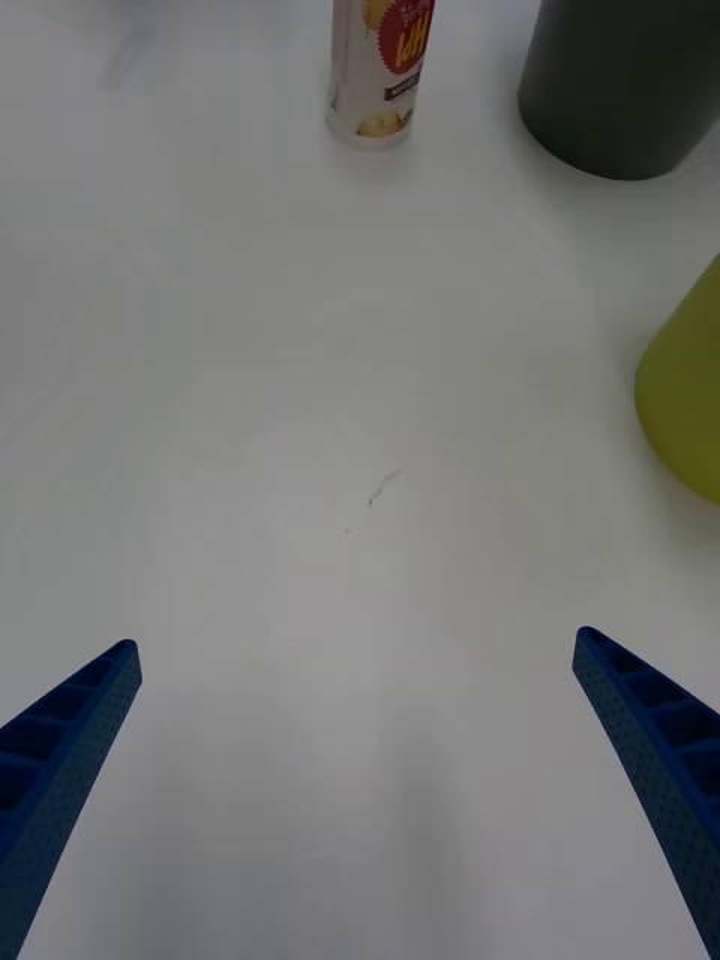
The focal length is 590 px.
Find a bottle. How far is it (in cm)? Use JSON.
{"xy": [383, 68], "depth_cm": 38.4}
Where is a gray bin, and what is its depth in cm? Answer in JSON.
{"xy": [623, 83], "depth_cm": 40.2}
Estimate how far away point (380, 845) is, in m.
0.273
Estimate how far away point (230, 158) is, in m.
0.421
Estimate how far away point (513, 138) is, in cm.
47.7
